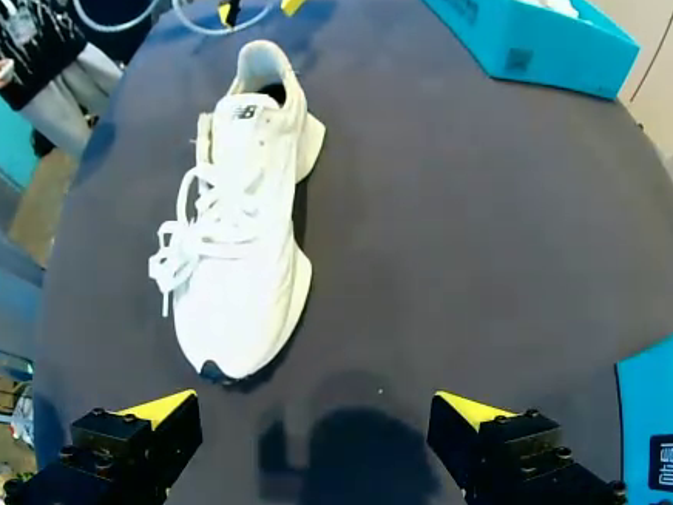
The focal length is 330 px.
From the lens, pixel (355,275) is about 27.4 centimeters away.
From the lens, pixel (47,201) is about 143.0 centimeters away.
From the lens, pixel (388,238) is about 28.8 centimeters away.
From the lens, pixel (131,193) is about 33.6 centimeters away.
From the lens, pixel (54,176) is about 152.1 centimeters away.
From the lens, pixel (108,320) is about 26.6 centimeters away.
